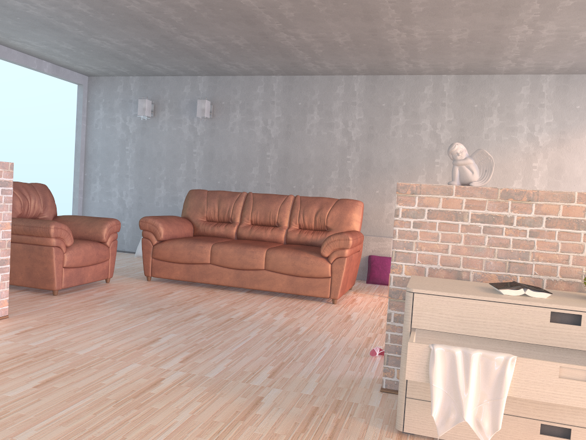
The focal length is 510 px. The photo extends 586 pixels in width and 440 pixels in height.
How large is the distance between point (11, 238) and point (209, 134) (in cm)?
313

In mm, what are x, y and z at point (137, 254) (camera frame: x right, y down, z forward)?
(-2074, 453, 6748)

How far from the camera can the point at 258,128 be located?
21.6ft

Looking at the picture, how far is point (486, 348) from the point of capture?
212cm

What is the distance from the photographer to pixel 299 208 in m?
5.41

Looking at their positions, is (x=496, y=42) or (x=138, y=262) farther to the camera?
(x=138, y=262)

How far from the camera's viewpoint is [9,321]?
11.1 ft

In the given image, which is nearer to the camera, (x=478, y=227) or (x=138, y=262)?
(x=478, y=227)

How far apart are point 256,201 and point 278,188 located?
1.00 meters

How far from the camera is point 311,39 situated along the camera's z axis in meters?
4.89

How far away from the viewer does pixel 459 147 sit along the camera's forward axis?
2.49 meters

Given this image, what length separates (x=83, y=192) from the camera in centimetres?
736

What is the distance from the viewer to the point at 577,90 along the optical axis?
5524mm

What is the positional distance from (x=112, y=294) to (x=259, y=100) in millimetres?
3280

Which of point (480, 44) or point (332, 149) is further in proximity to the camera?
point (332, 149)

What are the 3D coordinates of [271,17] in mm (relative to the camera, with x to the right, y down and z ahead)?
(-184, -1739, 4362)

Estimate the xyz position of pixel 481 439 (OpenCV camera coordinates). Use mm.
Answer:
(670, 778, 1804)

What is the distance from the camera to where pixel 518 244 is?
7.75 ft

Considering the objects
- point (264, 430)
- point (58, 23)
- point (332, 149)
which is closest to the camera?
point (264, 430)

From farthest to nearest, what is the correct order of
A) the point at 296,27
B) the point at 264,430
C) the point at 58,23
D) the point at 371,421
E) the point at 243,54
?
1. the point at 243,54
2. the point at 58,23
3. the point at 296,27
4. the point at 371,421
5. the point at 264,430

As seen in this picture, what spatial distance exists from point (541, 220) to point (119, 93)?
246 inches

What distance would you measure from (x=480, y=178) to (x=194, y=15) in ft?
10.2

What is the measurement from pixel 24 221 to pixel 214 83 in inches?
132
